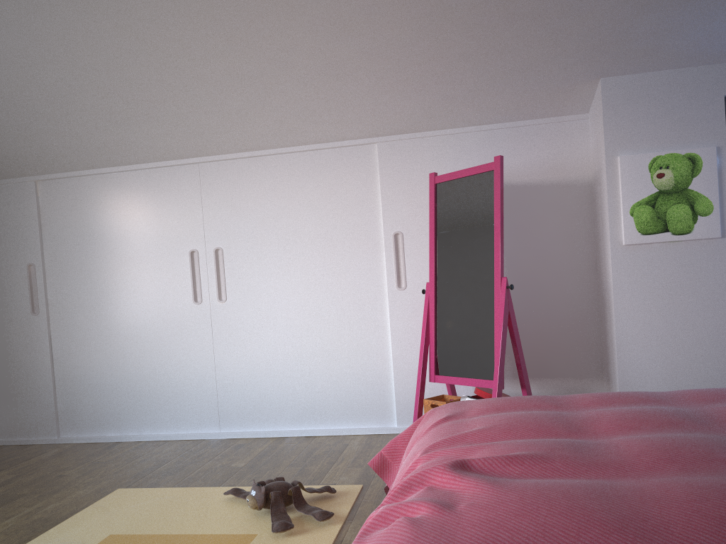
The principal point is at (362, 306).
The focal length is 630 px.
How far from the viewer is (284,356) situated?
3.88m

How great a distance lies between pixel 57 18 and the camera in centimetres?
255

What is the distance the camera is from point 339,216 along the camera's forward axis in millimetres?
3775

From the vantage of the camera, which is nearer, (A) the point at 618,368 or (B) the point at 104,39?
(B) the point at 104,39

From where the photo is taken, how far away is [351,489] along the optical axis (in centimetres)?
277

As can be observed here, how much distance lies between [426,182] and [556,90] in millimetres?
851

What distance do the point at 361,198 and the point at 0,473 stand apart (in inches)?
101

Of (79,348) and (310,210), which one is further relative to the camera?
(79,348)

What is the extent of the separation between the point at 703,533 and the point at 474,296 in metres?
2.18

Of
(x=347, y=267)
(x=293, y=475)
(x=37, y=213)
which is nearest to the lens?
(x=293, y=475)

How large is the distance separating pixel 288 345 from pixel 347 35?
1864 mm

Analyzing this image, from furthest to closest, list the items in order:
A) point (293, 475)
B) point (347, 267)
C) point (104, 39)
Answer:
1. point (347, 267)
2. point (293, 475)
3. point (104, 39)

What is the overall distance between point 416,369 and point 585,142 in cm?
160

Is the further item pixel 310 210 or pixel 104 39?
pixel 310 210

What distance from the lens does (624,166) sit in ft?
10.2

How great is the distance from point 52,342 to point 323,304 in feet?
6.10

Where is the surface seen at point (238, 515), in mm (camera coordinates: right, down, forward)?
(-504, 846, 2543)

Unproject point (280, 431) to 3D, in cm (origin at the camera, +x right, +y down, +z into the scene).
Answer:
(-51, 77, 389)

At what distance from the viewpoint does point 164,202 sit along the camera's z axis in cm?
397

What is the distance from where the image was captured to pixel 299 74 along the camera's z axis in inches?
119

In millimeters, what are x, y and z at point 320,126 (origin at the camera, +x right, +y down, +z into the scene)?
(-241, -1014, 3531)

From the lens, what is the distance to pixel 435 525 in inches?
46.8

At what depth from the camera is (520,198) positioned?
11.7 feet
